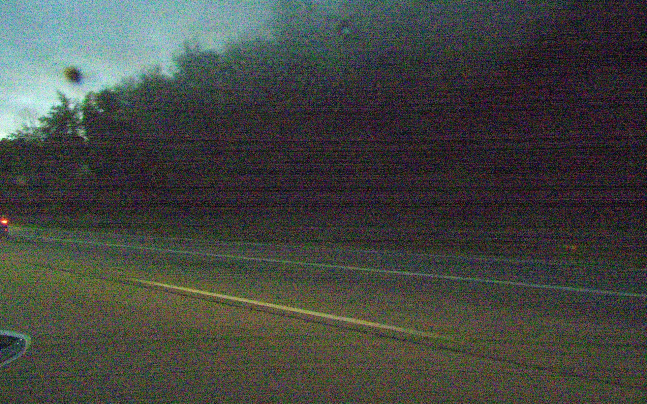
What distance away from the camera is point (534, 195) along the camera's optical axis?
2001 centimetres

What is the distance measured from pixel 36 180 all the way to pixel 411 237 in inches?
2801

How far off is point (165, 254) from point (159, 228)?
11.9 metres

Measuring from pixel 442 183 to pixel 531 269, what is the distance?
451 inches

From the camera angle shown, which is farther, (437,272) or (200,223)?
(200,223)

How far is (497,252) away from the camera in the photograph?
11127 millimetres

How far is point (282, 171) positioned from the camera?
1084 inches

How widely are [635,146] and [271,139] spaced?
26636mm

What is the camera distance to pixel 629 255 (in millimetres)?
9486

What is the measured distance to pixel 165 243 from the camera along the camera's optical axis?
1577 cm

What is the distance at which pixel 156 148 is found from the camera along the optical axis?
44091 millimetres

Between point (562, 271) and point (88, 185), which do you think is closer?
point (562, 271)

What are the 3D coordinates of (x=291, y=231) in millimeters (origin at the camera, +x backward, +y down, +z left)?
(-15756, 1057, 1522)

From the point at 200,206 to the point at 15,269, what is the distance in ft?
77.3

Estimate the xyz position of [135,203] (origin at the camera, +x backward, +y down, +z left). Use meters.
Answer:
(-42.59, -0.52, 24.27)

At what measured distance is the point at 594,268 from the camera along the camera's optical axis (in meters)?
8.86

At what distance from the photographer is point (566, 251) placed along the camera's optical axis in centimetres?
1030

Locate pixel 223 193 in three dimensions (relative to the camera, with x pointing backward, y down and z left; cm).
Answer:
(-3063, -134, 928)

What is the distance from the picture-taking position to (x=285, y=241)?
15.6 m

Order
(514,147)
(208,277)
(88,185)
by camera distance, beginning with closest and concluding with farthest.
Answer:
(208,277) → (514,147) → (88,185)

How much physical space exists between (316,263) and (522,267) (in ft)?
18.7

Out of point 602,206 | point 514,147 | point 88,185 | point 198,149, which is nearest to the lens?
point 602,206

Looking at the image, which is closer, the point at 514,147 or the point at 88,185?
the point at 514,147
